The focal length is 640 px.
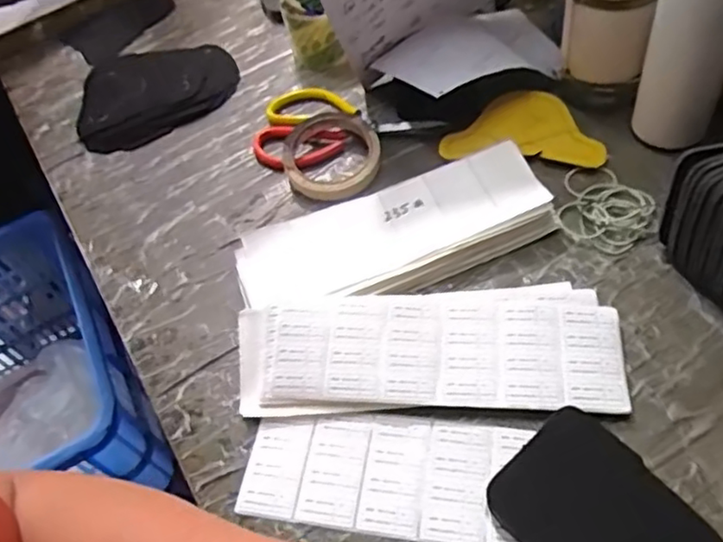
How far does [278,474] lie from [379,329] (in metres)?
0.128

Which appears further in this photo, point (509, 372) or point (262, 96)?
point (262, 96)

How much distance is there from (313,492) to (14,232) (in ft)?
2.262

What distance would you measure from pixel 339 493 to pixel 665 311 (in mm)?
278

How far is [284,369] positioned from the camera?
48.2cm

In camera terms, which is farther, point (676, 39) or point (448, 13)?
point (448, 13)

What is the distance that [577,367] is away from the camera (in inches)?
17.76

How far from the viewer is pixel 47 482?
0.349 meters

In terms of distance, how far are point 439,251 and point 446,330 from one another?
0.242 feet

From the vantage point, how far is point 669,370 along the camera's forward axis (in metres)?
0.453

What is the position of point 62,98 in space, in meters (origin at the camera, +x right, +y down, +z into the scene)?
(-0.354, -0.204, 0.756)

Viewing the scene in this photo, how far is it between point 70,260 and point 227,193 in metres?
0.409

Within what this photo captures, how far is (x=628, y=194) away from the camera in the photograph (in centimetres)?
54.7

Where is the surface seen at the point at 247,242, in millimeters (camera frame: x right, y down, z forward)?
(-101, -26, 567)

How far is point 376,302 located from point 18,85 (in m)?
0.585

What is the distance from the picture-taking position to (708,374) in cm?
44.7

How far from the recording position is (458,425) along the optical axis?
0.452 m

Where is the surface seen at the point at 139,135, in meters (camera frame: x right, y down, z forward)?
(-0.242, -0.147, 0.695)

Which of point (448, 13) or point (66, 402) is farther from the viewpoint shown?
point (66, 402)

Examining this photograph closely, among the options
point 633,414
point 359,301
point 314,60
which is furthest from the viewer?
point 314,60

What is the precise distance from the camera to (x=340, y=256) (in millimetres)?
530

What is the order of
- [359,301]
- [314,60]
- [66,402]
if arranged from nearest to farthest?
[359,301] → [314,60] → [66,402]

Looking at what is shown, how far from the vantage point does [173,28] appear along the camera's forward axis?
0.819 metres
